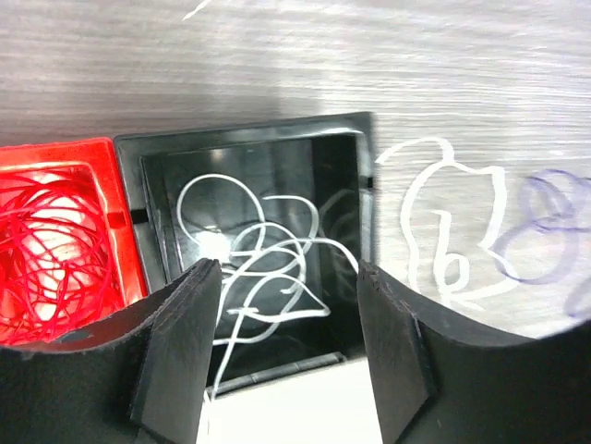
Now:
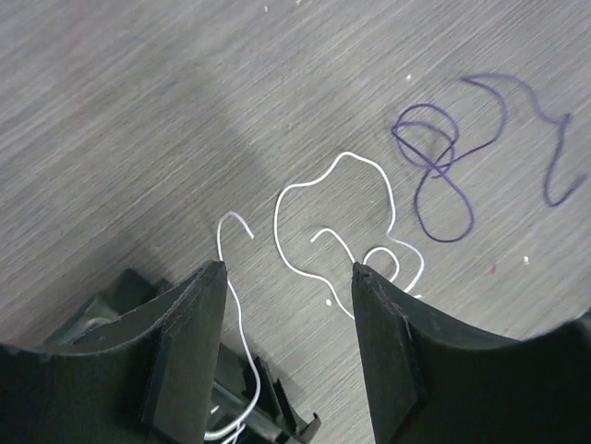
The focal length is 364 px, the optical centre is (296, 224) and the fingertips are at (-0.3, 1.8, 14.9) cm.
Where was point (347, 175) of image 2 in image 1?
[478, 186]
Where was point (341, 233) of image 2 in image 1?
[446, 224]
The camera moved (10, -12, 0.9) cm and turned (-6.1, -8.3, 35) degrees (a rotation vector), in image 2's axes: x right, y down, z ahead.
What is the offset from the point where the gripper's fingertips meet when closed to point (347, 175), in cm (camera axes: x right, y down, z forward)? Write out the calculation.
In image 1: (478, 186)
Lens distortion: small
Without the rotation = (478, 186) rotated by (6.1, 8.3, -35) degrees = (478, 17)
Disparity in y = 17 - 175 = -158 px
Pixels from centre = 17 - 224 = -207 px
Depth = (focal length · move down - pixels from centre · move ahead) / disparity = (364 · (-12) - (-207) · 0.9) / (-158) = (-4368 - (-186.3)) / (-158) = -4181.7 / (-158) = 26.5 cm
Right of the camera = (x - centre x) · depth / focal length = (347 - 296) · 26.5 / 364 = 3.7 cm
Down from the camera = (y - centre y) · depth / focal length = (175 - 224) · 26.5 / 364 = -3.6 cm
Offset = (right, down, depth) - fingertips = (3.7, -3.6, 26.5) - (-0.3, 1.8, 14.9) = (4.0, -5.4, 11.6) cm
Is that point where the fingertips would close? no
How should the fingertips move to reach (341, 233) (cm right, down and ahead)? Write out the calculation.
In image 1: (446, 224)
Lens distortion: small
Without the rotation = (446, 224) rotated by (6.1, 8.3, -35) degrees = (470, 75)
Disparity in y = 75 - 233 = -158 px
Pixels from centre = 75 - 224 = -149 px
Depth = (focal length · move down - pixels from centre · move ahead) / disparity = (364 · (-12) - (-149) · 0.9) / (-158) = (-4368 - (-134.1)) / (-158) = -4233.9 / (-158) = 26.8 cm
Right of the camera = (x - centre x) · depth / focal length = (341 - 296) · 26.8 / 364 = 3.3 cm
Down from the camera = (y - centre y) · depth / focal length = (233 - 224) · 26.8 / 364 = 0.7 cm
Offset = (right, down, depth) - fingertips = (3.3, 0.7, 26.8) - (-0.3, 1.8, 14.9) = (3.6, -1.1, 11.9) cm
Is that point where the fingertips would close? no
